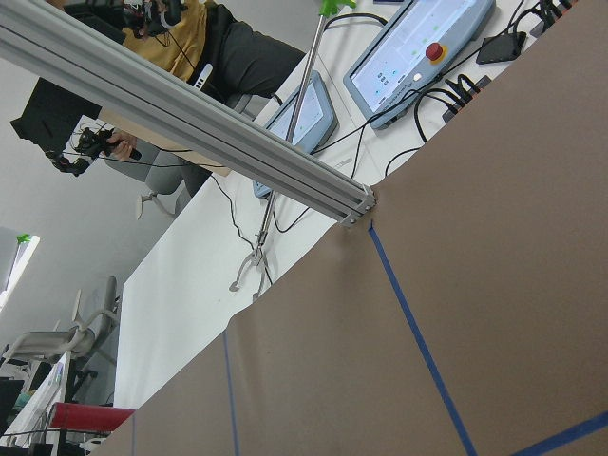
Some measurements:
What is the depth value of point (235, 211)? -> 124.5 cm
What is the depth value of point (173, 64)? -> 151.5 cm
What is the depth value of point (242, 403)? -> 76.3 cm
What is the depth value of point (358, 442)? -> 55.8 cm
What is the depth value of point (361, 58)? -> 96.4 cm
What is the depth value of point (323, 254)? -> 72.8 cm
